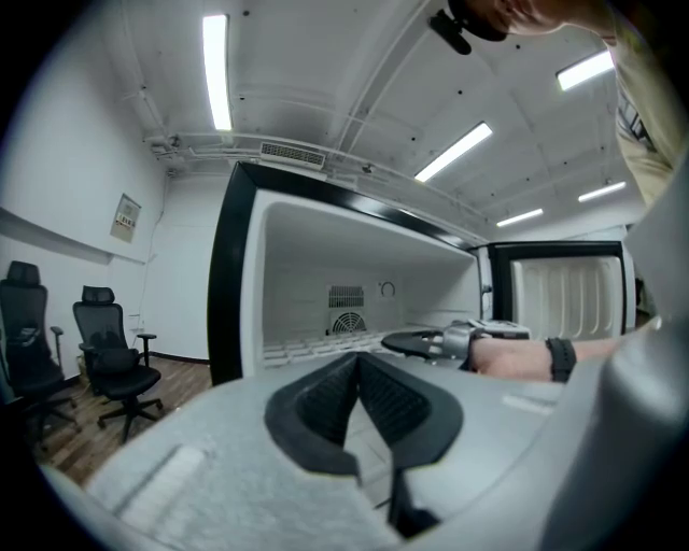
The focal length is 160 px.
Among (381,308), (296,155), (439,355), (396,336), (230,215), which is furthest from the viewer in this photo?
(296,155)

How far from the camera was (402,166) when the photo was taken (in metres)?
2.689

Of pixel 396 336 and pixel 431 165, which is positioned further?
pixel 431 165

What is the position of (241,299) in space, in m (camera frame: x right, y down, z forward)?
(-0.067, 0.016, 0.090)

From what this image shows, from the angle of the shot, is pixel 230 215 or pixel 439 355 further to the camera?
pixel 439 355

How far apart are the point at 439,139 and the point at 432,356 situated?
10.539 feet

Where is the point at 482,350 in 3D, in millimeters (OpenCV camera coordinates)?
(133, 76, 125)

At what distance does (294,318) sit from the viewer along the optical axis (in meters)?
0.293

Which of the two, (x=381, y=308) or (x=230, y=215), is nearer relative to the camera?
(x=230, y=215)

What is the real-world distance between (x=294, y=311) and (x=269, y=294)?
0.056 m

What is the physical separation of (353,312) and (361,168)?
9.613 feet

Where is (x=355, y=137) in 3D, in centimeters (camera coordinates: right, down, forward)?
(10.9, -198.2, 193.9)

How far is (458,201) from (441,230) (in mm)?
3858

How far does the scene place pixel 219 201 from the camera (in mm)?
2080

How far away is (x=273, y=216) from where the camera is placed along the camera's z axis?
12.0 cm

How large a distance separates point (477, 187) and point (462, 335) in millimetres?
4545

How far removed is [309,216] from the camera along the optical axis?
0.131 m

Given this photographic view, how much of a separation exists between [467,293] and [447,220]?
417.0 cm

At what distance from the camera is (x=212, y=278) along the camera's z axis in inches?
3.26

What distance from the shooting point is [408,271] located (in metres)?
0.394

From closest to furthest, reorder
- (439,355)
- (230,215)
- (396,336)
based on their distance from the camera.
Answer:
(230,215) → (439,355) → (396,336)

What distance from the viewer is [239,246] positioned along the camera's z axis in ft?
0.304

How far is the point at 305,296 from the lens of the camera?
0.309 m
